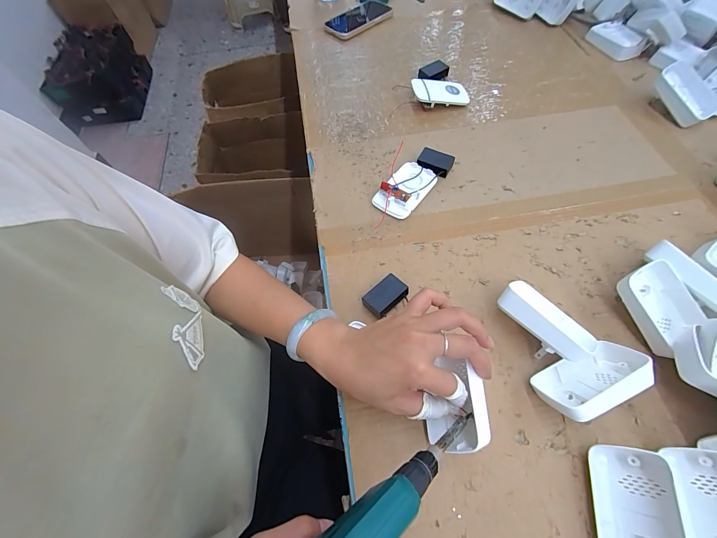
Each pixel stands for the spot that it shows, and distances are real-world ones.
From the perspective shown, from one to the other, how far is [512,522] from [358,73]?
684 mm

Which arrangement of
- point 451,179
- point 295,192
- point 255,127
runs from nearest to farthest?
point 451,179, point 295,192, point 255,127

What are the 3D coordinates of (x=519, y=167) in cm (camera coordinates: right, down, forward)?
(23.9, -15.1, 46.9)

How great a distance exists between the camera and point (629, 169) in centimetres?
45.9

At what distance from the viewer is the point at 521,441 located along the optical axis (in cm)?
30.4

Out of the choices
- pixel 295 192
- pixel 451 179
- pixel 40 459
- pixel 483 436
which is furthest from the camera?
pixel 295 192

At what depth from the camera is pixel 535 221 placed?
42.1 cm

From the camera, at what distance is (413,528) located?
0.900 ft

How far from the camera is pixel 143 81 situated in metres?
1.788

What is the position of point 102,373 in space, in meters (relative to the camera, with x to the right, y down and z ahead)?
(-0.148, 0.060, 0.183)

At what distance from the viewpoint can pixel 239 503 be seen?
1.061ft

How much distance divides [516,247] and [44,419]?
449 mm

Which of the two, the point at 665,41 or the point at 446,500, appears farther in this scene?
the point at 665,41

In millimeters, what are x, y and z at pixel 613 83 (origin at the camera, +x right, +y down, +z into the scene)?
(452, -328, 560)

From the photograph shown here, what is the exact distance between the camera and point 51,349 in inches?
6.47

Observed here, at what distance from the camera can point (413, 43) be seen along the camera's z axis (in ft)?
2.062

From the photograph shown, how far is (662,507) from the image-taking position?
0.255m

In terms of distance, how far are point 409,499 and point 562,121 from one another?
58.0cm

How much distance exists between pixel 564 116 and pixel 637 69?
19.5cm

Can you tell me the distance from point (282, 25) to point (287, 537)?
8.544 ft

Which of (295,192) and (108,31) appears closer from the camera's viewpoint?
(295,192)

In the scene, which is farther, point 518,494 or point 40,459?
point 518,494

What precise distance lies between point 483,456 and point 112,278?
13.42 inches
